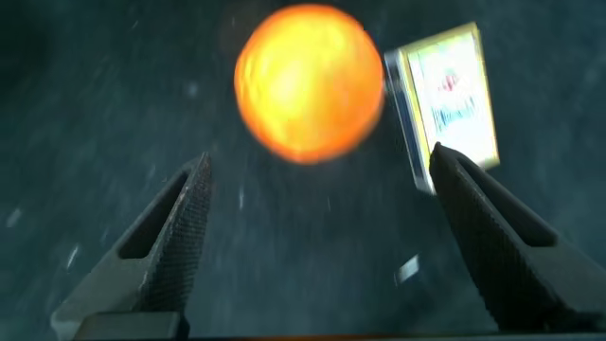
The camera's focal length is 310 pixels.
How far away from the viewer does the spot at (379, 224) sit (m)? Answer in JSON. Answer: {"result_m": 0.231}
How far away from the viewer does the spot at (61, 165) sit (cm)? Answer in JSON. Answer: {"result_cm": 16.6}
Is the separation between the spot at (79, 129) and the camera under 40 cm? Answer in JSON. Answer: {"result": true}
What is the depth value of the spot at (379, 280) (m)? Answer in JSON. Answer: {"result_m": 0.241}
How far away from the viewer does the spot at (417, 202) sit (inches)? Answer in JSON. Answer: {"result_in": 9.3}
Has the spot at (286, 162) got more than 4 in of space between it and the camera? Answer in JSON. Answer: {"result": true}
